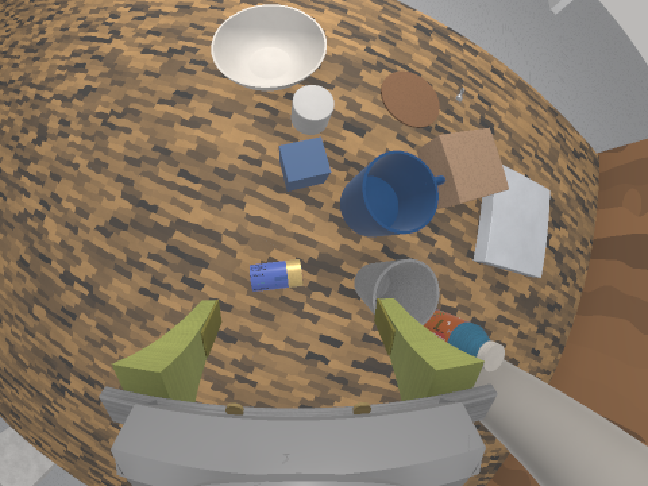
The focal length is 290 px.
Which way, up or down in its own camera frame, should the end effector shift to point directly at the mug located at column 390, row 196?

up

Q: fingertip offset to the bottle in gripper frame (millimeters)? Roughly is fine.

right by 184, down by 105, forward by 101

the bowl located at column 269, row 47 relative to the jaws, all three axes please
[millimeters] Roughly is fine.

left by 41, up by 236, forward by 320

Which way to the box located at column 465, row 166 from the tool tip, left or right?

right

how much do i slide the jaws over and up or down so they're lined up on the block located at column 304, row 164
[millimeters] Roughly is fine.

right by 8, up by 59

